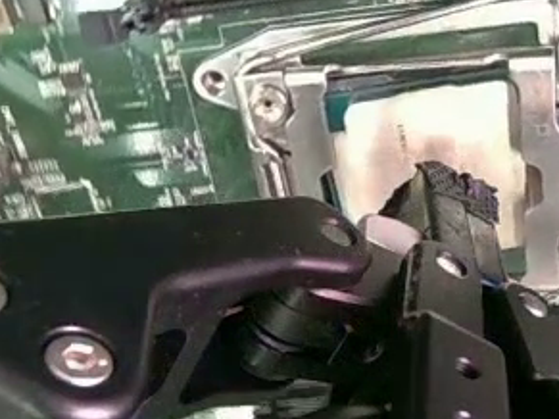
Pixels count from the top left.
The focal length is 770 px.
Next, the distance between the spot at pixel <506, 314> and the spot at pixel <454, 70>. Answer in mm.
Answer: 67
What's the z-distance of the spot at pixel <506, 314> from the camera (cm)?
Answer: 11.7
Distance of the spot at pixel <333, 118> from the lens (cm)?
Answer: 17.2
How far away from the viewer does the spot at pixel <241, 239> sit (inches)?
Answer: 3.9
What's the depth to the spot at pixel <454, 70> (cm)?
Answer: 16.5
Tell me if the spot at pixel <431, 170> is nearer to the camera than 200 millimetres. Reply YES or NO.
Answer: YES.
